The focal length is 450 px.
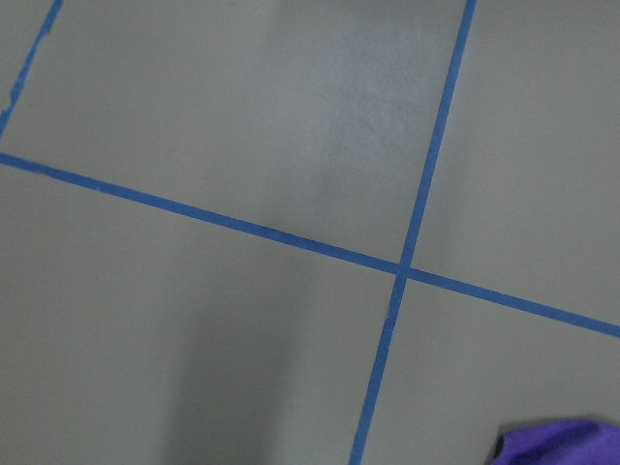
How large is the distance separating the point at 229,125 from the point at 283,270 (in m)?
0.15

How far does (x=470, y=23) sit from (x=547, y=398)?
35.9 cm

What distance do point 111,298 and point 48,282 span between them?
0.06 m

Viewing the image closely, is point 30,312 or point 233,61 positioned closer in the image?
point 30,312

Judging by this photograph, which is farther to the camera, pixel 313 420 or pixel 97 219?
pixel 97 219

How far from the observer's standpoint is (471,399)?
380 millimetres

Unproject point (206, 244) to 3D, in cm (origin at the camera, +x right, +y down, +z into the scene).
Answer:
(-9.3, 1.2, 40.1)

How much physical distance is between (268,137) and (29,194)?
225mm

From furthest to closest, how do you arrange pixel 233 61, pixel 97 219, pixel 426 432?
1. pixel 233 61
2. pixel 97 219
3. pixel 426 432

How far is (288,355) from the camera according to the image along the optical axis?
1.261 feet

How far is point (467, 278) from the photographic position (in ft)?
1.31

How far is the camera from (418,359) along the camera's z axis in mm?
385

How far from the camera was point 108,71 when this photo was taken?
0.43 meters

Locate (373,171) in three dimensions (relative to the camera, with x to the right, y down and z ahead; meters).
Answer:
(0.058, -0.055, 0.416)

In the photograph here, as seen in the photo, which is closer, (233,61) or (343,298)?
(343,298)

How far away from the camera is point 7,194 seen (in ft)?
1.34

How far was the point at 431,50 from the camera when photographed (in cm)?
44.0

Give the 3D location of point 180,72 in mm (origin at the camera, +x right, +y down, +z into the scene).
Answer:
(-126, -154, 433)

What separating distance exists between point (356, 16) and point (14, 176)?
0.36 meters

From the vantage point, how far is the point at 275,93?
430 millimetres

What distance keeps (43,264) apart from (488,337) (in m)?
0.40

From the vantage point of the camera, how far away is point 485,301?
1.297 feet

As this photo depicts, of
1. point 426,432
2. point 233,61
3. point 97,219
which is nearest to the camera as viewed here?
point 426,432
